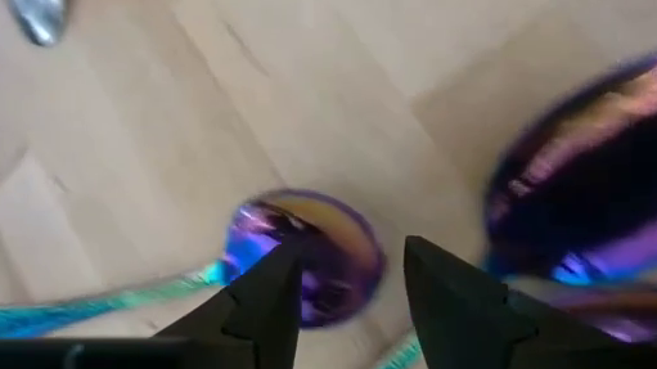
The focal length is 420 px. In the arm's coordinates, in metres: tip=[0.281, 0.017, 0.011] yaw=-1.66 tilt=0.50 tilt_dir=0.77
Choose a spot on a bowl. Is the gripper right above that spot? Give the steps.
Bowl: at (313, 252)
Where the gripper would land: (379, 237)
Offset right in the picture ≈ -0.014 m
Offset up in the picture ≈ -0.002 m
Picture right, in the arm's axes = (cos(yaw), sin(yaw)) = (cos(-1.66), sin(-1.66)) = (-0.089, -0.996)
Picture up, in the arm's axes = (-sin(yaw), cos(yaw)) = (0.996, -0.089)
Move = offset right * picture right + offset up * picture up = -0.014 * (-0.089, -0.996) + (-0.002) * (0.996, -0.089) = (-0.001, 0.014) m
New position = tip + move = (0.281, 0.017) + (-0.001, 0.014) = (0.280, 0.031) m
Distance to move = sqrt((-0.001)^2 + 0.014^2) = 0.014 m
Lined up (within 0.02 m)? 0.014 < 0.02, so yes
